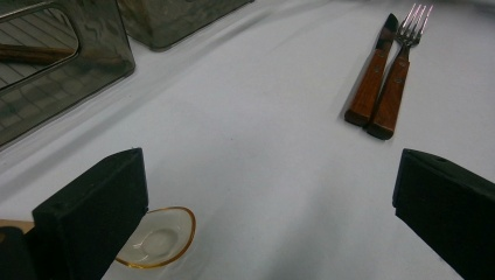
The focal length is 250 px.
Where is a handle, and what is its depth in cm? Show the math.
Location: (357, 113)
Endpoints: (359, 83), (378, 92)
Size in the image = sqrt((378 - 359)^2 + (92 - 83)^2) = 21 px
Real size: about 1.5 cm
Distance = focal length * real size / size in the image = 250 * 1.5 / 21 = 17.9 cm
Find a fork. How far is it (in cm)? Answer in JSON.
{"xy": [381, 128], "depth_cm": 16.6}
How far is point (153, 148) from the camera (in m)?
0.154
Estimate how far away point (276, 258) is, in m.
0.121
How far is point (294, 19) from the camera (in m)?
0.269
